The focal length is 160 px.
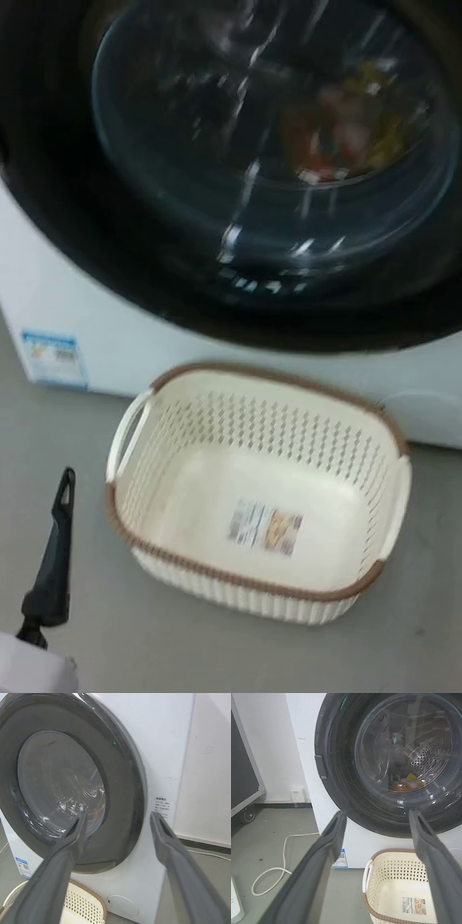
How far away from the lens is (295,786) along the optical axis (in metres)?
1.189

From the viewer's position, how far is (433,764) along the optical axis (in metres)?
0.415

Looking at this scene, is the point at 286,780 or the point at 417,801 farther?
the point at 286,780

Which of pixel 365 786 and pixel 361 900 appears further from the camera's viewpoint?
pixel 361 900

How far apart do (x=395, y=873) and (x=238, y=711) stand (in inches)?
48.23

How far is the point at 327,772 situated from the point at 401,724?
9.10 inches

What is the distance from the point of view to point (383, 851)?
553mm

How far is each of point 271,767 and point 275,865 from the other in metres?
0.660

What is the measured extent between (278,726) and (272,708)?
3.84 inches

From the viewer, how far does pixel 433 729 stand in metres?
0.366

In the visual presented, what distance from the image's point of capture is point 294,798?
121.6 centimetres

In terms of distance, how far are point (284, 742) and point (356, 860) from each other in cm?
84.6

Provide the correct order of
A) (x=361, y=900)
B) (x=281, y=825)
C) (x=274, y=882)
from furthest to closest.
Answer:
(x=281, y=825) > (x=274, y=882) > (x=361, y=900)

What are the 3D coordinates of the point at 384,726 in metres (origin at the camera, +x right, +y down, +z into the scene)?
(0.099, -0.215, 0.395)

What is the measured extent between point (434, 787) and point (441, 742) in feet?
0.437

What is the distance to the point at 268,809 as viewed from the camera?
1325 millimetres

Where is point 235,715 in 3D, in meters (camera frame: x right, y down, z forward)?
(-0.627, -0.529, 0.982)

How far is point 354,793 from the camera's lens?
46.1cm

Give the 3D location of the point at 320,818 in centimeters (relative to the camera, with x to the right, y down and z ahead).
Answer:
(-8.6, 3.6, 56.1)

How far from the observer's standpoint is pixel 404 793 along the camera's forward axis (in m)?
0.481

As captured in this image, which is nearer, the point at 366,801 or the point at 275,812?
the point at 366,801

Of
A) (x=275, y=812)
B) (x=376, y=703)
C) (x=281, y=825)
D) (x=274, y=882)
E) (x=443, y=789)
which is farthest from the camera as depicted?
(x=275, y=812)

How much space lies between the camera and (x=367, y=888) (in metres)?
0.458
